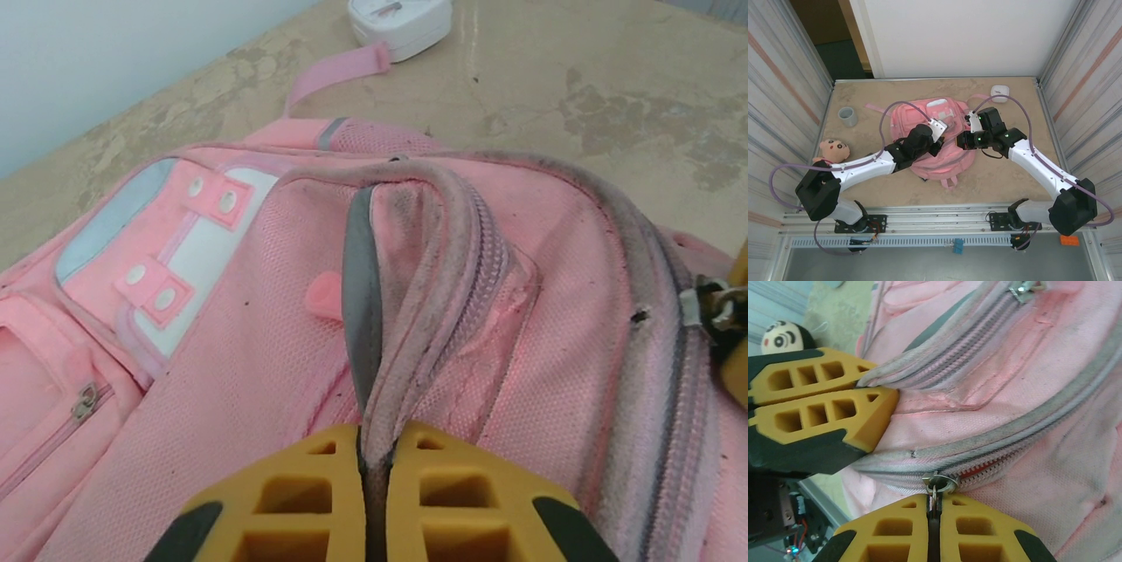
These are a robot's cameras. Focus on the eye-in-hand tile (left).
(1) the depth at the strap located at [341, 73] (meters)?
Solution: 0.456m
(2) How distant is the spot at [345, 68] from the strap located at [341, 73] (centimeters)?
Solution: 0.7cm
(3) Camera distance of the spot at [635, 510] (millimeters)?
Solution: 70mm
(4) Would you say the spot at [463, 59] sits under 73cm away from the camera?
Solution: yes
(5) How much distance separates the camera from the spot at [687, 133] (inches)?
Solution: 14.1in
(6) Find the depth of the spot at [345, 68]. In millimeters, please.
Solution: 457mm
